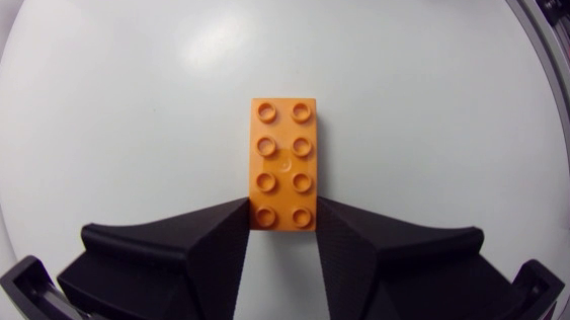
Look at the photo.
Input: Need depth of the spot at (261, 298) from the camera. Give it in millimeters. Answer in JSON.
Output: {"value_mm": 131}
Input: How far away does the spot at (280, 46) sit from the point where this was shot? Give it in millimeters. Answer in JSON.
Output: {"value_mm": 127}
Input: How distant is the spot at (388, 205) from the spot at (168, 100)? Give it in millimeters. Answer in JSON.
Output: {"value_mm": 151}
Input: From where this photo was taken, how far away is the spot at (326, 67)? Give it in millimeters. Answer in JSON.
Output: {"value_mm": 125}
